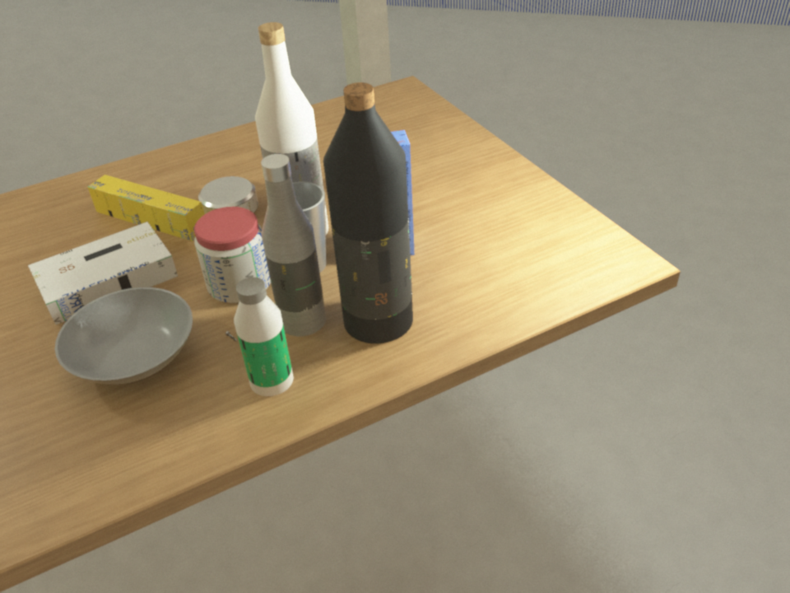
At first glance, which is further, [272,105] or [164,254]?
[164,254]

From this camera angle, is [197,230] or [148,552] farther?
[148,552]

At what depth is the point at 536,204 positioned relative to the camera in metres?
1.138

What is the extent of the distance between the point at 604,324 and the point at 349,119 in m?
1.519

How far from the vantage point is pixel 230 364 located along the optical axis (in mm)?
917

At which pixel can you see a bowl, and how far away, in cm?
(124, 335), 95.8 cm

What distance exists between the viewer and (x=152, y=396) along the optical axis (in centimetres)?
88.4

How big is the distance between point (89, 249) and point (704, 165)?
7.515 ft

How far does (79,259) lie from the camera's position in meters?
1.027

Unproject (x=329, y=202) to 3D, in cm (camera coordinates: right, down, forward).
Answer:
(-7.1, -10.2, 82.8)

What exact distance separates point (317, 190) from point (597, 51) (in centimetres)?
285.6

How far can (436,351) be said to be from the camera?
3.006ft

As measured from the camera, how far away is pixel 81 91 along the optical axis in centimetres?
343.7

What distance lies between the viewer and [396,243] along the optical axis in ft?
2.772

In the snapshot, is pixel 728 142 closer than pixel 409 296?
No

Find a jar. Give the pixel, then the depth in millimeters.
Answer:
(230, 250), 945 millimeters

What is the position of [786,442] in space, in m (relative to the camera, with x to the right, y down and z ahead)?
(0.919, 0.343, 1.798)

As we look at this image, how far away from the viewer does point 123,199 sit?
112.6 cm

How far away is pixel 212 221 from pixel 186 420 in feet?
0.855
